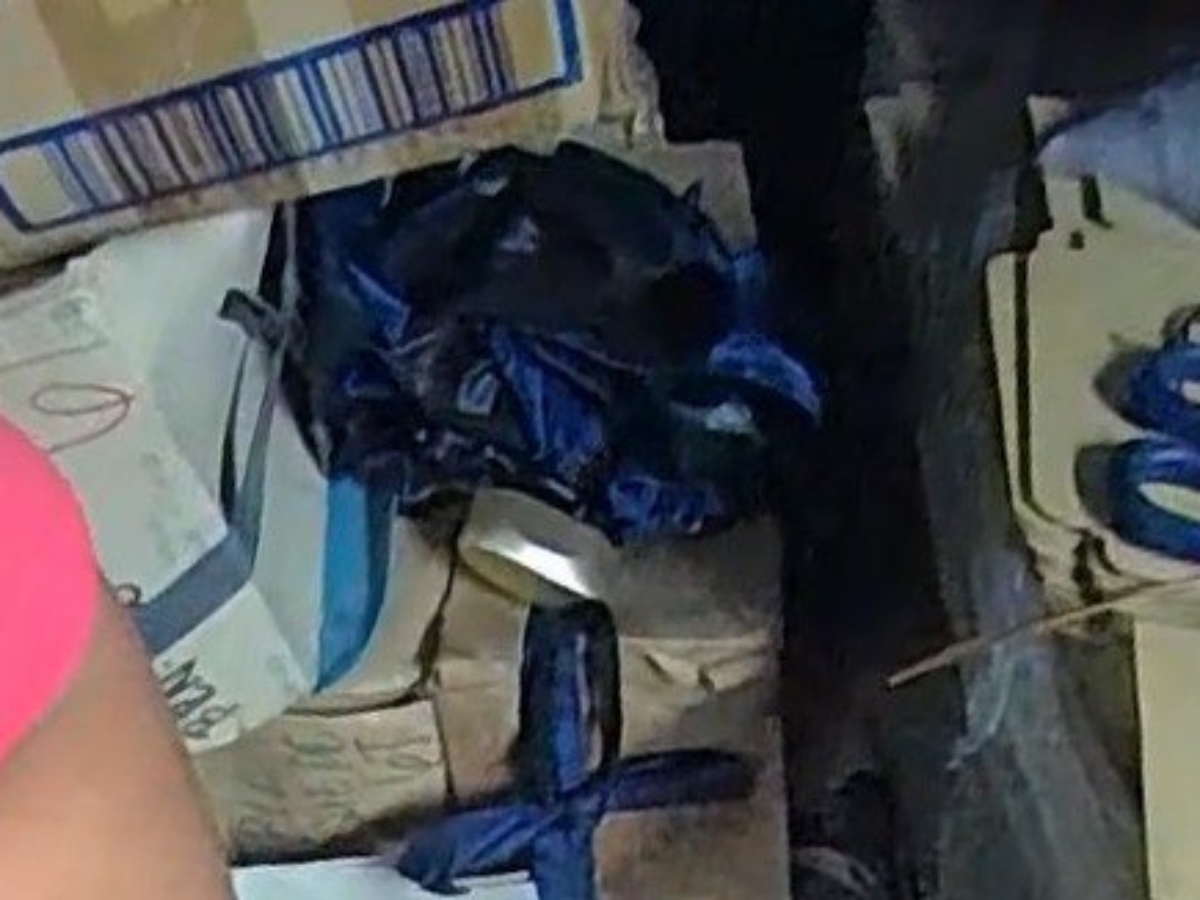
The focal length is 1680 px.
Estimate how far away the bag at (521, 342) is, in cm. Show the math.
Edge pixels: (284, 380), (817, 380)
Real size ≈ 17.1 cm
Size in the image = 817 − 284 = 533 px
Distance from the camera = focal length × real size ÷ size in the image = 1680 × 17.1 ÷ 533 = 53.9 cm
